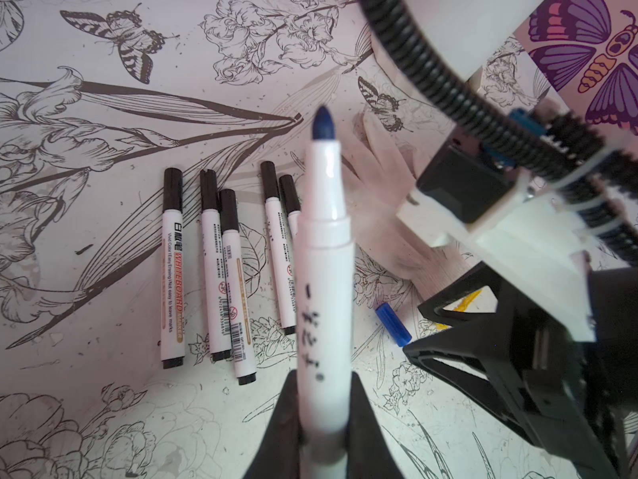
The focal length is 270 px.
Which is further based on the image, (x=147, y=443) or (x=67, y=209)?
(x=67, y=209)

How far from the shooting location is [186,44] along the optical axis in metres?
0.266

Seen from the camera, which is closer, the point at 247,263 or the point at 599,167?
the point at 599,167

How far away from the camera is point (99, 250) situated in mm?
195

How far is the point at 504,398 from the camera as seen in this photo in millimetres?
130

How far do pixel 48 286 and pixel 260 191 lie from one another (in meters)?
0.156

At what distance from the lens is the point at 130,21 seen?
0.258m

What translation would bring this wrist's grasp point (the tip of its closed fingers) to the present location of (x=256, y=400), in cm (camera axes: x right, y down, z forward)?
(-4.6, 5.8, 9.8)

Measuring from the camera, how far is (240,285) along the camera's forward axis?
202mm

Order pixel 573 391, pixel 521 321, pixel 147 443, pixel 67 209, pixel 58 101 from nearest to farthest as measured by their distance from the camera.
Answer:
pixel 573 391 → pixel 521 321 → pixel 147 443 → pixel 67 209 → pixel 58 101

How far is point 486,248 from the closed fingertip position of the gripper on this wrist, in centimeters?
8.2

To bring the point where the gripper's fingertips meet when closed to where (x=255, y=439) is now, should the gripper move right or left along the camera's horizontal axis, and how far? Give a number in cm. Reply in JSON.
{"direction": "left", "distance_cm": 4.5}

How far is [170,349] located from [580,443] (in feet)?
0.704

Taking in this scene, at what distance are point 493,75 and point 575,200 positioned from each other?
431mm

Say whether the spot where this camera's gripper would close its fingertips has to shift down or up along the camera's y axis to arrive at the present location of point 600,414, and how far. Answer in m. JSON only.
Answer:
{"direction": "down", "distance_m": 0.021}

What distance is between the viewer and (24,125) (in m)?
0.206

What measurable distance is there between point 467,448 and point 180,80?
1.293 feet

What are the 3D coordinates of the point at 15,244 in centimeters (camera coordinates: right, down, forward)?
(-20.2, 0.3, 18.2)

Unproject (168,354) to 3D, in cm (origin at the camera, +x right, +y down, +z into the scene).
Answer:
(-9.7, 6.9, 17.6)

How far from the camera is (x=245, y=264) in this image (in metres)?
0.221

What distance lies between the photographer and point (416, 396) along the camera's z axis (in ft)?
0.733

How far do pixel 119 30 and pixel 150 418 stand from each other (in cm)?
31.0

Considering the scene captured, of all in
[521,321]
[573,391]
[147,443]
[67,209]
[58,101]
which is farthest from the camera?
[58,101]

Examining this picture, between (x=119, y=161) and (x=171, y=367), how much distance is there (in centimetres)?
15.5

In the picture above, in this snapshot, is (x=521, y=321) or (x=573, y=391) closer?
(x=573, y=391)

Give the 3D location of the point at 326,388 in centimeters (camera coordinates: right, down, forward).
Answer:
(0.2, 3.3, 6.3)

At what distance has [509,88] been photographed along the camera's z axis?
40.1 cm
